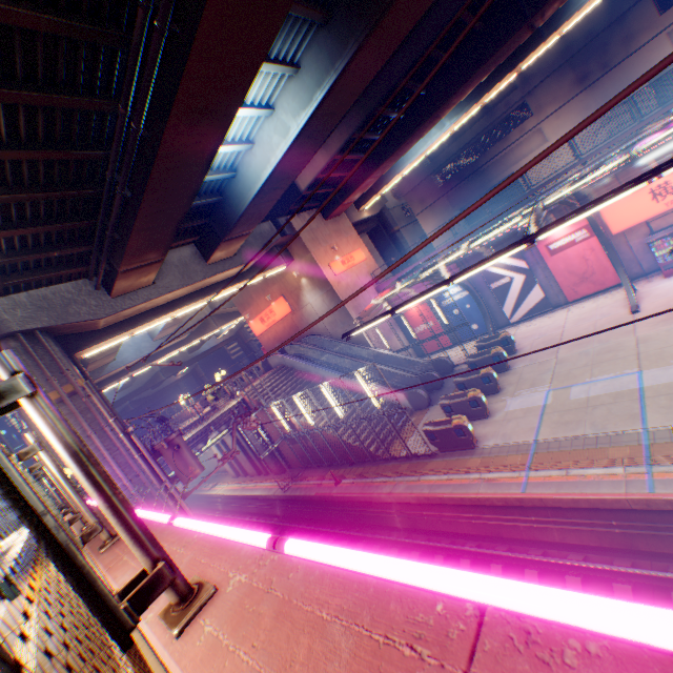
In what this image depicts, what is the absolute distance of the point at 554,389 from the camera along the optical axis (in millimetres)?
13773

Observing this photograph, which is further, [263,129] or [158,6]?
[263,129]

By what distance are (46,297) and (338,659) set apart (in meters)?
18.5

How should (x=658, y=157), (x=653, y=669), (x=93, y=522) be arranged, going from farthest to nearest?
(x=658, y=157), (x=93, y=522), (x=653, y=669)

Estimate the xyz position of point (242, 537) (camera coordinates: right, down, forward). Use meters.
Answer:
(-0.64, 1.37, 2.28)

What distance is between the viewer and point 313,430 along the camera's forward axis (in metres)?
19.7

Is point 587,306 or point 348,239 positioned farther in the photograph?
point 348,239

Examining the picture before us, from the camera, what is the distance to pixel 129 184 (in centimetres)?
1067

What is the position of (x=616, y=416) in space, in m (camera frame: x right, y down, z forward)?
(8.84, 2.54, 10.62)

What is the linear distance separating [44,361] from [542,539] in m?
19.3

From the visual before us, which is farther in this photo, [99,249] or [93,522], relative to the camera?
[99,249]

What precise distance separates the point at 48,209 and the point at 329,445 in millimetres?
15832

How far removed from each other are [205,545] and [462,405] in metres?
14.9

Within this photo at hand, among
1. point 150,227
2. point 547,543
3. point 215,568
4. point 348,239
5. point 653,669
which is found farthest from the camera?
point 348,239

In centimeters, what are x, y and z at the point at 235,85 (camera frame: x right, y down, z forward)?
(-260, -642, 861)

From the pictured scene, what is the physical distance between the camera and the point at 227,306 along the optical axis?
3534 centimetres

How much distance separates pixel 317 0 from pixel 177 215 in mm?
8067

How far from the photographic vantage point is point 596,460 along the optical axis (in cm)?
966

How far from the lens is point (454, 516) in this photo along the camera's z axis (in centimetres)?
1200

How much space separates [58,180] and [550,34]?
25.7m

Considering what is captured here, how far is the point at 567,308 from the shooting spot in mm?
20219

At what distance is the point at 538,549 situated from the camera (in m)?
9.62

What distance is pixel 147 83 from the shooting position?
7.72m
